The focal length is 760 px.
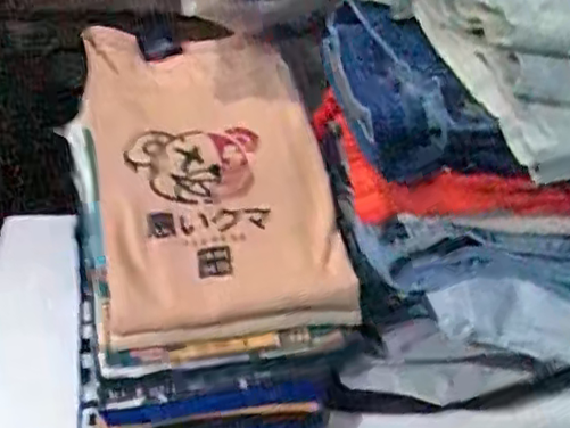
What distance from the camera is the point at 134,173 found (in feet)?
1.956

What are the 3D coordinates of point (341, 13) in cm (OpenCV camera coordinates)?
(4.6, -16.3, 61.3)

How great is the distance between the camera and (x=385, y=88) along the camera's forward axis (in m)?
0.543

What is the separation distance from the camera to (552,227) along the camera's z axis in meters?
0.576

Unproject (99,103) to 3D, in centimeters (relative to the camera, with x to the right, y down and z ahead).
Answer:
(-16.0, -9.6, 66.3)

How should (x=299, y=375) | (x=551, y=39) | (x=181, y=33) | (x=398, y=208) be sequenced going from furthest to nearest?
(x=181, y=33) → (x=299, y=375) → (x=398, y=208) → (x=551, y=39)

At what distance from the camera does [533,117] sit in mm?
486

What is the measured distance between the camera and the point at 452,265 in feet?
1.920

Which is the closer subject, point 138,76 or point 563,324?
point 563,324

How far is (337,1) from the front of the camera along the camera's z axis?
2.095 ft

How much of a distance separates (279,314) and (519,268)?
19.4 centimetres

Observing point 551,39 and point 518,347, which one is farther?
point 518,347

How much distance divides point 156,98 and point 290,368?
25.3cm

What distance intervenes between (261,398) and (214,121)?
0.241m

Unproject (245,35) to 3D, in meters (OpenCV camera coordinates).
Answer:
(-0.039, -0.174, 0.745)

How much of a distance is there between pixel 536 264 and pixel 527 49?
0.629ft

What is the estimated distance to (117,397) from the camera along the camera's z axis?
56.6 cm

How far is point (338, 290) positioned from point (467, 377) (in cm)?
17.6

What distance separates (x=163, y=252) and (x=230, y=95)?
188 mm

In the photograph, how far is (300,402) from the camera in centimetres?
62.6

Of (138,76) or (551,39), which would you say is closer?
(551,39)

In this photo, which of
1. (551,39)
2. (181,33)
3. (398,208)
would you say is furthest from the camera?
(181,33)

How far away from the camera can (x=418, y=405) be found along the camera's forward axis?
663mm
